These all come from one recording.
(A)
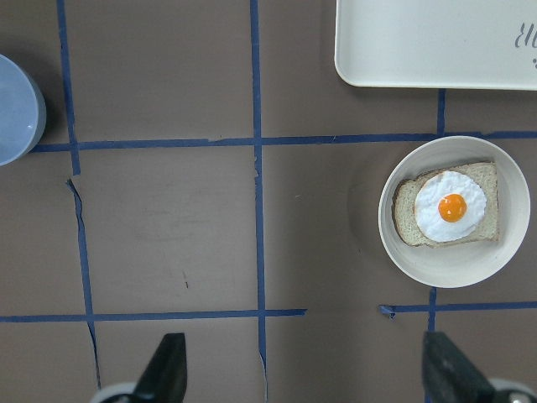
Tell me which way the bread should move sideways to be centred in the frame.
left
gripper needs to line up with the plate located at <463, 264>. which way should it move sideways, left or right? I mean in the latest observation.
right
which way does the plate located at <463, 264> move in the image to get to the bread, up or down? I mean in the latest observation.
up
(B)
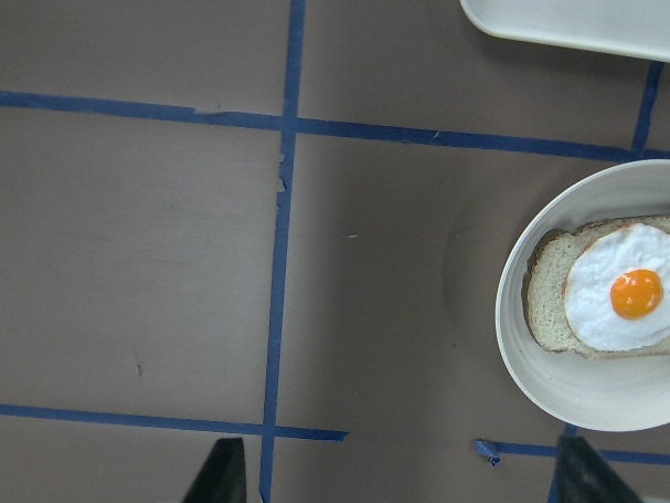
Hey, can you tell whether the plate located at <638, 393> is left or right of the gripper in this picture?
right
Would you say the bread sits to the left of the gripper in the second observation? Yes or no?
no
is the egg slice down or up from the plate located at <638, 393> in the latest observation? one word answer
up
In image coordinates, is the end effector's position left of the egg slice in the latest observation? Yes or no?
yes
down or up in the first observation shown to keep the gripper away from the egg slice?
down
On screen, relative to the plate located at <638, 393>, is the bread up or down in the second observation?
up
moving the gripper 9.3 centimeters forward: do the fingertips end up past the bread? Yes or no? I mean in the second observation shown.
no
